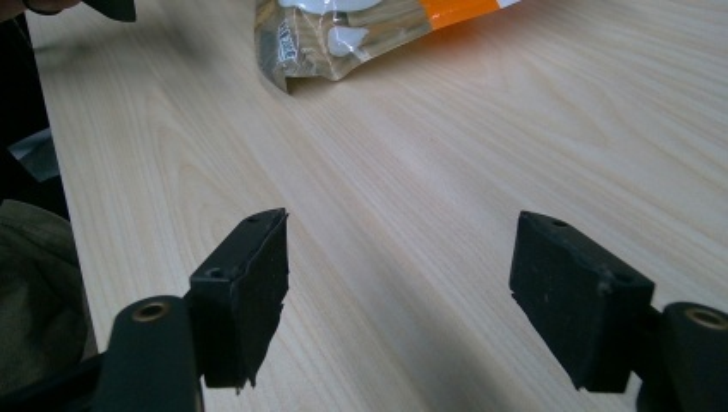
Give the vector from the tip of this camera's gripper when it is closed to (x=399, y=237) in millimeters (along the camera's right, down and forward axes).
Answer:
(7, 5, 53)

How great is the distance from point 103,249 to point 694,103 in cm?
29.9

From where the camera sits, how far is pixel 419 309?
5.80 inches

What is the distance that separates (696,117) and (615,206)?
0.062m

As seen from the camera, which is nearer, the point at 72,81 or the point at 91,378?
the point at 91,378

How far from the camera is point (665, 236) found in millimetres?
143

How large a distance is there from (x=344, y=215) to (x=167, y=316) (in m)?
0.117

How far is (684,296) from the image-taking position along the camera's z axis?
13.1cm

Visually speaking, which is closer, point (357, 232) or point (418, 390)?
point (418, 390)

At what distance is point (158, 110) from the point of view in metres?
0.250

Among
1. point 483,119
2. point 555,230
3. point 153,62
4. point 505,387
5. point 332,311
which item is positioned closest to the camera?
point 555,230

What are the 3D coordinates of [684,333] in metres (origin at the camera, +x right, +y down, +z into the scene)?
(0.051, 0.020, 0.058)

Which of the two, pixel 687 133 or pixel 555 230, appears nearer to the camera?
pixel 555 230

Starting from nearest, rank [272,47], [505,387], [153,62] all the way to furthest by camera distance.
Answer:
[505,387] → [272,47] → [153,62]

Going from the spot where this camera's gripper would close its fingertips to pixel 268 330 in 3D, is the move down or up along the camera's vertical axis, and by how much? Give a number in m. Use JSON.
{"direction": "down", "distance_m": 0.020}

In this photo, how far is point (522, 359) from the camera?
13.1cm

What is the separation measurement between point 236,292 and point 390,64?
7.61 inches

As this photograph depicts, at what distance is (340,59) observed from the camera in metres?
0.221

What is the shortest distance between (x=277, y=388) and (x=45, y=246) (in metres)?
0.245

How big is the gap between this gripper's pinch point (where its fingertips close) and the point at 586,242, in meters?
0.051

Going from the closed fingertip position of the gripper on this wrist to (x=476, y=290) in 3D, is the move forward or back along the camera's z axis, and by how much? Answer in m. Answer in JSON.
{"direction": "forward", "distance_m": 0.034}

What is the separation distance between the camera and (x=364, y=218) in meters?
0.174

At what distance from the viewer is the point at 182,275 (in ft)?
0.583

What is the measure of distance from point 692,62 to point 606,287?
187mm

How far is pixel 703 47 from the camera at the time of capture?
7.30 inches

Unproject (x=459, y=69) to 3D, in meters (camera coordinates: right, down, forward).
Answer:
(0.055, -0.078, 0.212)

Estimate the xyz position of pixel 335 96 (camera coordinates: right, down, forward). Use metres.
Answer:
(-0.016, -0.065, 0.221)
